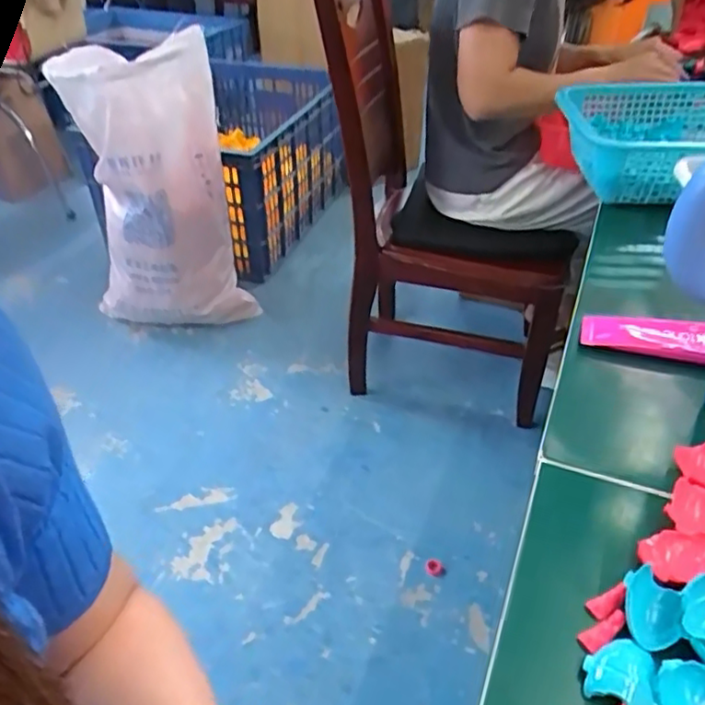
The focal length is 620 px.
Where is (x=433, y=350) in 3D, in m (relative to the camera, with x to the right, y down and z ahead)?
(0.203, -0.006, 1.551)

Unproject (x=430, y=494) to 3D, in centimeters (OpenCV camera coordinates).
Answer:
(17.0, 31.2, 136.4)

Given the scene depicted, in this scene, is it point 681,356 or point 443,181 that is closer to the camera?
point 681,356

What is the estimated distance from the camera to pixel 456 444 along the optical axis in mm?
1522

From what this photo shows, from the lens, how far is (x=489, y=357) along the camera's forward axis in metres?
1.474

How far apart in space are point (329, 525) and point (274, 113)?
182.0 centimetres

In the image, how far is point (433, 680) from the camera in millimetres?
1057

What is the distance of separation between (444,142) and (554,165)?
22.4cm

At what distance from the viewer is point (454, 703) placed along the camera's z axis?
3.348ft

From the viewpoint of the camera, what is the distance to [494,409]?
5.009 ft

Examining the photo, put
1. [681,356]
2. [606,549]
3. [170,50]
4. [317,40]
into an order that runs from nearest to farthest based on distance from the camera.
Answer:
[681,356] → [606,549] → [170,50] → [317,40]

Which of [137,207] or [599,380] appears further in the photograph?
[137,207]

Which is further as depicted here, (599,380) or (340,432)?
(340,432)

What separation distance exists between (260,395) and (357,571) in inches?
22.28

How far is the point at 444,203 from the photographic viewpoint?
4.352 ft

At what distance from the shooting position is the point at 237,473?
142.4 cm

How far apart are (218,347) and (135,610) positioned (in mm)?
1458

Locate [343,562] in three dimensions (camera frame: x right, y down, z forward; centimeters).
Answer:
(-1.8, 42.2, 124.9)

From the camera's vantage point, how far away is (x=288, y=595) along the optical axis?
119.4 cm

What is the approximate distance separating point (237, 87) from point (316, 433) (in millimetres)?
1840

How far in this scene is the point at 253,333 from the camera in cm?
186.3

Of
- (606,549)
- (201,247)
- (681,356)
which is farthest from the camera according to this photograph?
(201,247)

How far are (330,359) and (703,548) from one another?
138.9cm
